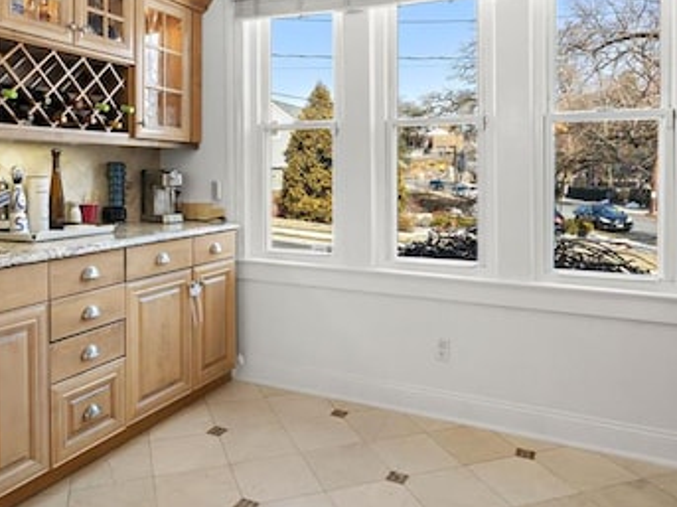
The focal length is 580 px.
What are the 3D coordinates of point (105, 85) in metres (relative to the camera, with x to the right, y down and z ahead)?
(-1.22, -0.88, 2.85)

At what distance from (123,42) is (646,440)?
314 cm

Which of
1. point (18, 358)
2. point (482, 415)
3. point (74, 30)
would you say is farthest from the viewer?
point (482, 415)

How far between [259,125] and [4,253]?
1.72m

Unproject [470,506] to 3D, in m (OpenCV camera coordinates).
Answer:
(0.50, 0.95, 2.38)

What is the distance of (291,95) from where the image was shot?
3.37m

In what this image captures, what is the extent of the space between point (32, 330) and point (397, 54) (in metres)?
2.24

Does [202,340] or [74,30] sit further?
[202,340]

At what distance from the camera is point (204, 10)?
3.37m

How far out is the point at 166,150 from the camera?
12.0 ft

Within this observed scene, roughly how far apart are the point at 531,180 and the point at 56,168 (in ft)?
7.82

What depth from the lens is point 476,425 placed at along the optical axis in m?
3.08

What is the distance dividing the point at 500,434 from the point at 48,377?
2101 millimetres

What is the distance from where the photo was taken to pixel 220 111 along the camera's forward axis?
11.3 ft

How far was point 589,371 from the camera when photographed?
2.87 metres

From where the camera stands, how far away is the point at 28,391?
7.17ft

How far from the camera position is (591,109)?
9.11ft

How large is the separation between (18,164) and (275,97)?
4.83ft

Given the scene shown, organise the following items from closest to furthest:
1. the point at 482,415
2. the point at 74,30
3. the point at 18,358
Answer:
the point at 18,358 < the point at 74,30 < the point at 482,415

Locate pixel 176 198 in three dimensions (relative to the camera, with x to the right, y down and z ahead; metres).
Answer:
(-1.03, -0.36, 3.55)

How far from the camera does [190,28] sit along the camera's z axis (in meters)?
3.31

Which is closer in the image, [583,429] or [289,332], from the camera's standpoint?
[583,429]

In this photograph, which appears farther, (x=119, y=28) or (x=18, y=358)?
(x=119, y=28)
